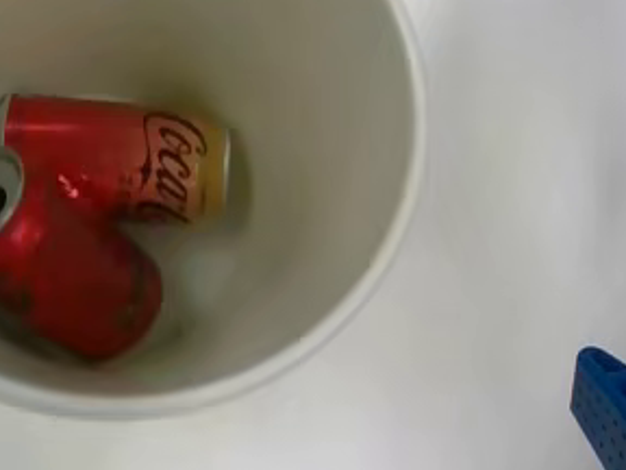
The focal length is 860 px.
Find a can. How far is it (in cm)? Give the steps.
Location: (5, 231)
Endpoints: (0, 308), (71, 212)
Size in the image = √((71 - 0)² + (308 - 212)²) = 119 px
Physical size ≈ 5.0 cm
Depth = focal length · physical size / size in the image = 860 · 5.0 / 119 = 36.1 cm
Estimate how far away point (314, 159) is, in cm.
39.5
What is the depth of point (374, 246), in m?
0.284
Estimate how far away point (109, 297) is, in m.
0.394
